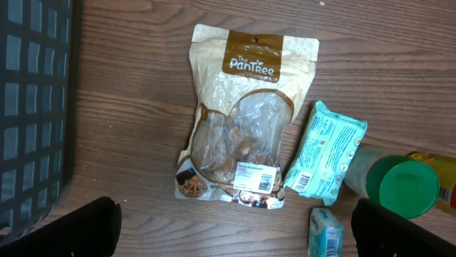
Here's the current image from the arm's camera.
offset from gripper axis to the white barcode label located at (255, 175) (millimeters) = 33 to the right, then 105 down
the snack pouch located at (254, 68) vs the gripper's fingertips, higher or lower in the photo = higher
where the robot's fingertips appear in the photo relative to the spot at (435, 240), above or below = above
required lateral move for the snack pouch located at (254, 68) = right
